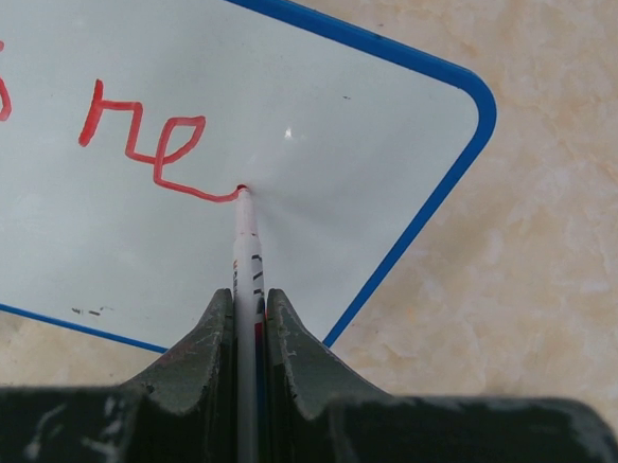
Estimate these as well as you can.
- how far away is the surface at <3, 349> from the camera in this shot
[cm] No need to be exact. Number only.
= 28
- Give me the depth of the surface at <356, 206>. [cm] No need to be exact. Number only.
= 19
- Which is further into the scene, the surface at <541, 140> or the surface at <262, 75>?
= surface at <541, 140>
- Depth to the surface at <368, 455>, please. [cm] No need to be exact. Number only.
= 3
